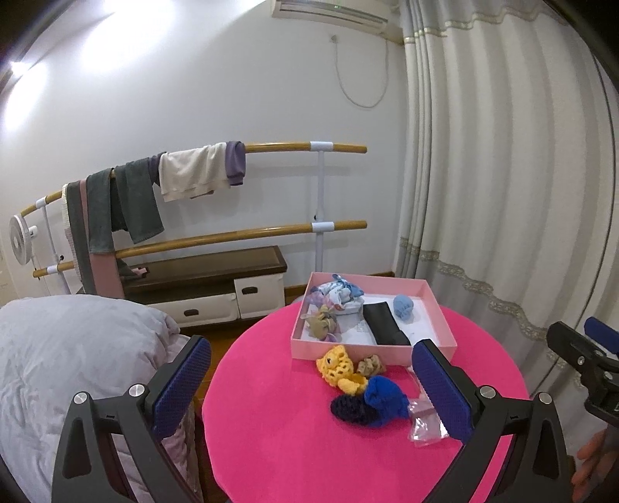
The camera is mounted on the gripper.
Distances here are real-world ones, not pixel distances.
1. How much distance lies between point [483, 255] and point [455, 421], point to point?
151.9 cm
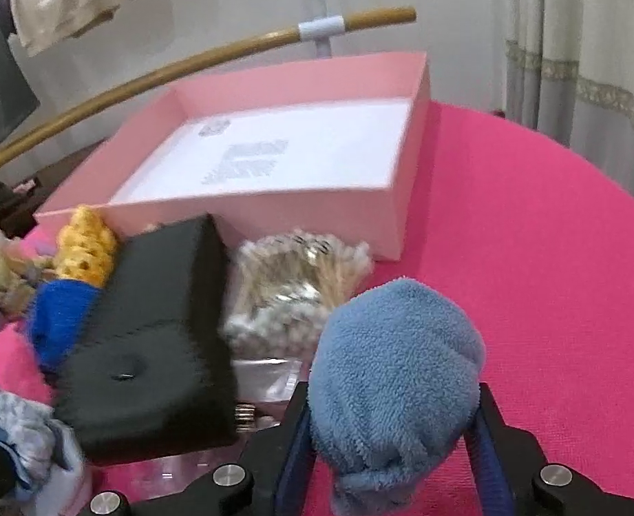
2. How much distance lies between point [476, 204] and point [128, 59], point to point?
151.2 cm
